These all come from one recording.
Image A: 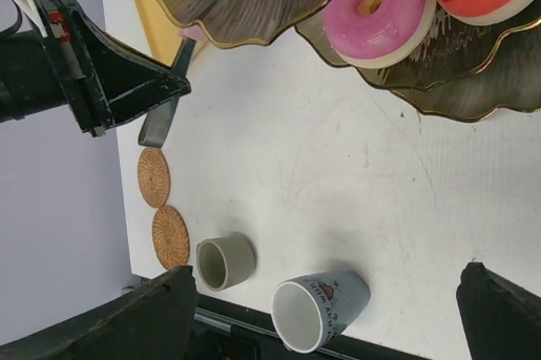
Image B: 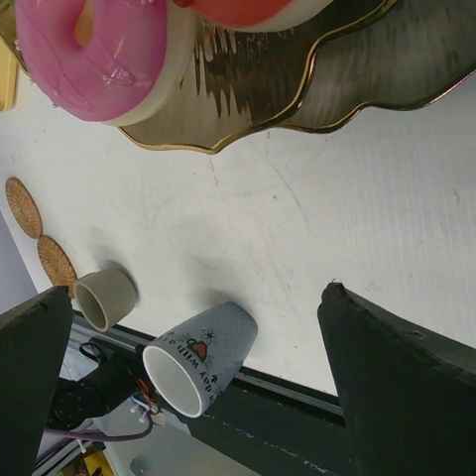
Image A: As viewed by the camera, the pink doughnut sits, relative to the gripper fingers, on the right.
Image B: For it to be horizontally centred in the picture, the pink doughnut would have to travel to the right.
